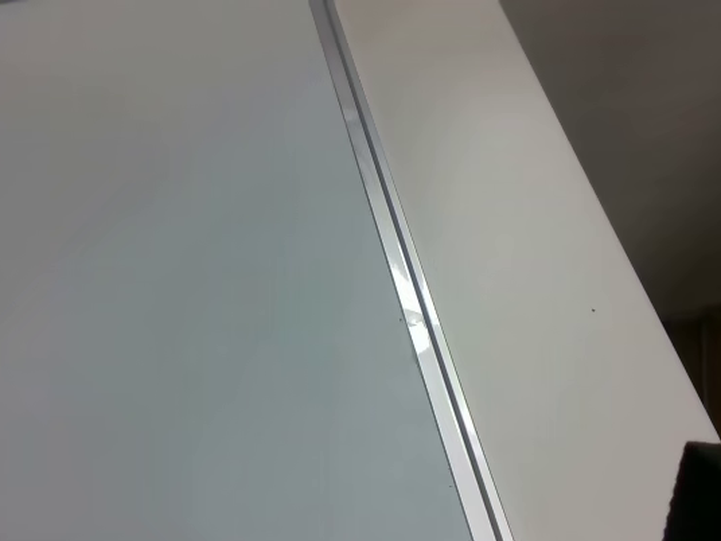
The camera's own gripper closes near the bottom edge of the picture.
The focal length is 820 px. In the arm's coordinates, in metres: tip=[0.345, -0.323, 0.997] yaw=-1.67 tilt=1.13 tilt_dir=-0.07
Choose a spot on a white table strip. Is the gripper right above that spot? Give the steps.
White table strip: pixel (550, 269)
Where the gripper would land: below the image
Gap right in the image ≈ 0.133 m
Gap up in the image ≈ 0.272 m
Image right, in the arm's axes = (cos(yaw), sin(yaw)) = (cos(-1.67), sin(-1.67)) = (-0.099, -0.995)
Image up, in the arm's axes = (-sin(yaw), cos(yaw)) = (0.995, -0.099)
Move = gap right × image right + gap up × image up = 0.133 × (-0.099, -0.995) + 0.272 × (0.995, -0.099) = (0.257, -0.159) m
Target = tip + move = (0.345, -0.323) + (0.257, -0.159) = (0.602, -0.482) m
Distance to move = √(0.257² + (-0.159)²) = 0.302 m
Lined up (within 0.02 m)? 0.302 ≥ 0.02, so no
